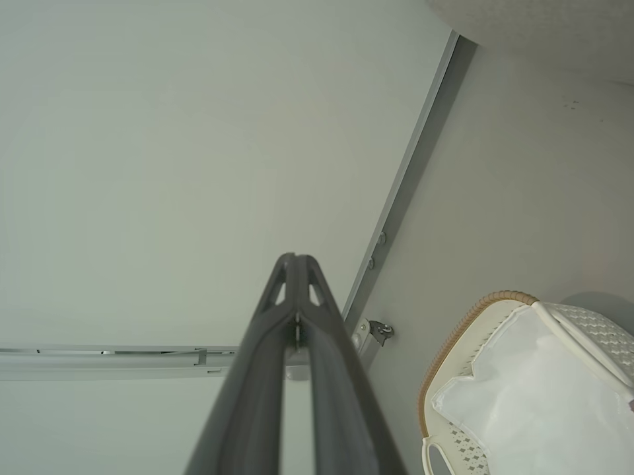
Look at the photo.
The distance from the camera to the point at (x=136, y=360) is 31.9 inches.
Of the point at (x=568, y=123) and the point at (x=170, y=426), the camera is farther from the point at (x=170, y=426).
The camera is separated from the point at (x=162, y=454) by 27.8 inches.
A string stretched from the point at (x=284, y=194) to the point at (x=136, y=360) would measure 23.2 inches.
The point at (x=284, y=194) has a depth from the camera of 28.6 inches.
In the comparison between the point at (x=26, y=398) and the point at (x=571, y=365), the closer to the camera is the point at (x=571, y=365).
